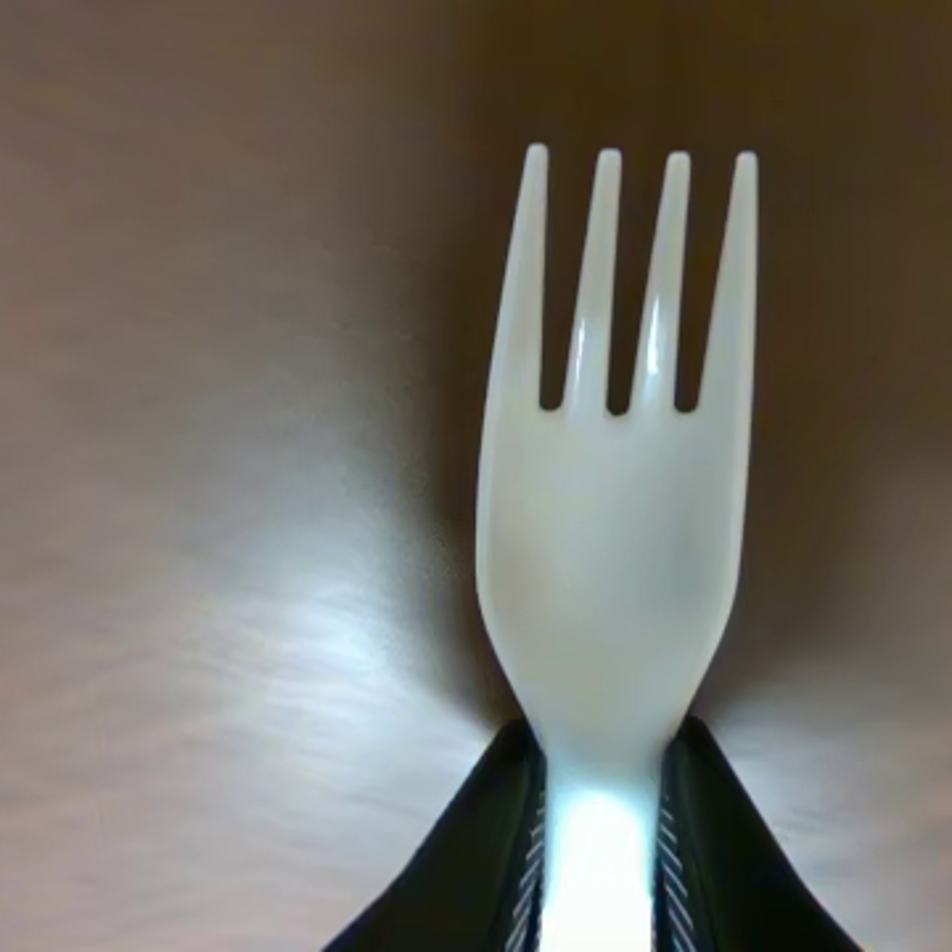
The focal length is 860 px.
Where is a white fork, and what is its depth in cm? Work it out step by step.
Location: (612, 490)
Endpoints: (478, 540), (739, 557)
Size in pixels = sqrt((739 - 478)^2 + (557 - 540)^2) = 262 px
Real size: about 2.7 cm
Distance = focal length * real size / size in pixels = 860 * 2.7 / 262 = 8.9 cm
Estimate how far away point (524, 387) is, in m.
0.085
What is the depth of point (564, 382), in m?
0.084
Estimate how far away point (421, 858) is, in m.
0.068
